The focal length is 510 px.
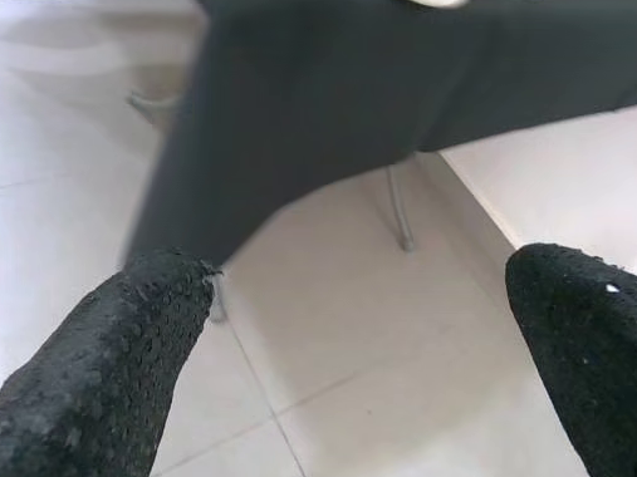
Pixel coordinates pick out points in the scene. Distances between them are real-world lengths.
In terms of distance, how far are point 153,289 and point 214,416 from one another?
0.817 meters

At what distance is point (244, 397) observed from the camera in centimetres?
86.6

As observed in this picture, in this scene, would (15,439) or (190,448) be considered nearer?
(15,439)

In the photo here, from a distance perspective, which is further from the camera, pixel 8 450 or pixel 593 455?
pixel 593 455

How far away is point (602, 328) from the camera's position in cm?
7.4

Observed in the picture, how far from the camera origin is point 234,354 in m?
0.901

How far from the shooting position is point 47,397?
0.187 ft

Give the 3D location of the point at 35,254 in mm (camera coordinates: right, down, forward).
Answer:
(-485, 27, 876)

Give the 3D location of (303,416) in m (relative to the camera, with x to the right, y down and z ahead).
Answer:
(-0.026, 0.305, 0.882)

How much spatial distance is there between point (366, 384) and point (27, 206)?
696 millimetres

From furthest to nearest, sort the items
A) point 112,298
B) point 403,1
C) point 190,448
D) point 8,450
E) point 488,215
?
point 488,215 → point 190,448 → point 403,1 → point 112,298 → point 8,450

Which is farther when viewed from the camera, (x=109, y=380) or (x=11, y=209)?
(x=11, y=209)

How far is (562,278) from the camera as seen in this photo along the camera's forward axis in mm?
83

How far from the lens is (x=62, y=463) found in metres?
0.056

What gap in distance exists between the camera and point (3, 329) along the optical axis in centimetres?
79.9

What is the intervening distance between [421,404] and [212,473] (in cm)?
40.0

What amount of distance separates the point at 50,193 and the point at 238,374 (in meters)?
0.481

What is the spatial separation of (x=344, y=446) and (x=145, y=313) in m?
0.876

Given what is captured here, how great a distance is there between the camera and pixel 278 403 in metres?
0.879

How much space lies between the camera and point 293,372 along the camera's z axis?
0.920 metres

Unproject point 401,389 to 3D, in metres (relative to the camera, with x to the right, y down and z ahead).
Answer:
(0.156, 0.286, 0.972)

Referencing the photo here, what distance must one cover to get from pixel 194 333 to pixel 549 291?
64mm

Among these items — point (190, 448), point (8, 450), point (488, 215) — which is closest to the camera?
point (8, 450)
